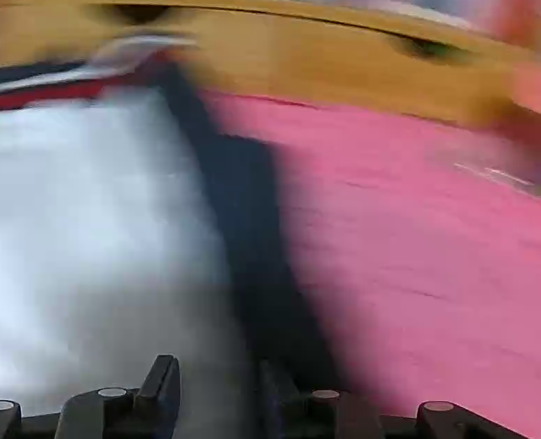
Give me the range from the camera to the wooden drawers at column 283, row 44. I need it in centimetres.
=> Maybe 39.2 centimetres.
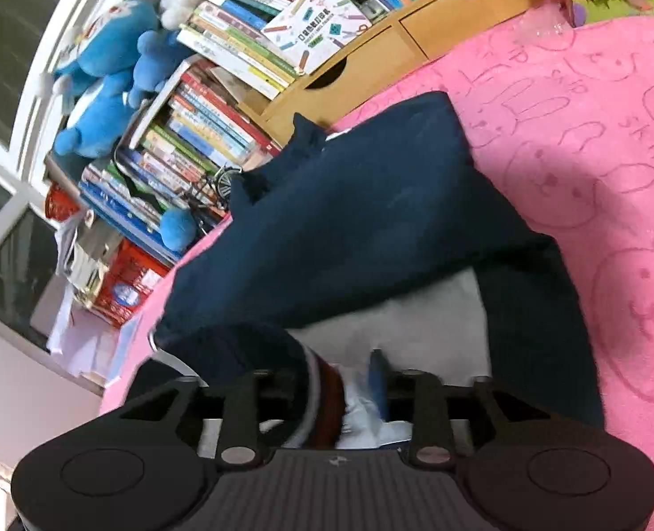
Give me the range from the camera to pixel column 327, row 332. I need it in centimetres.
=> Maybe 20.7 centimetres.
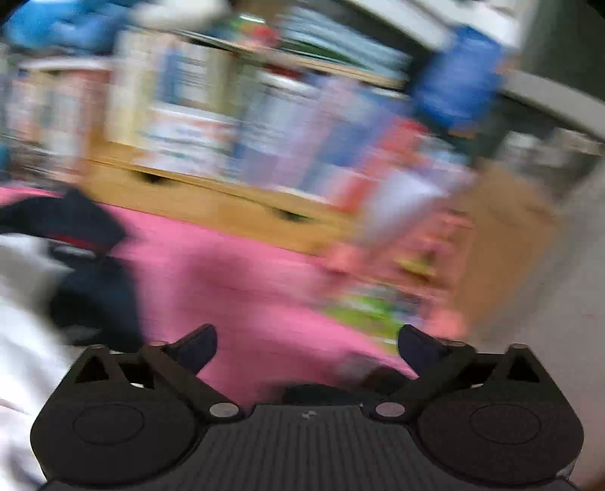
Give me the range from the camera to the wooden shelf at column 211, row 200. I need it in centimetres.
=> Maybe 39.4 centimetres.
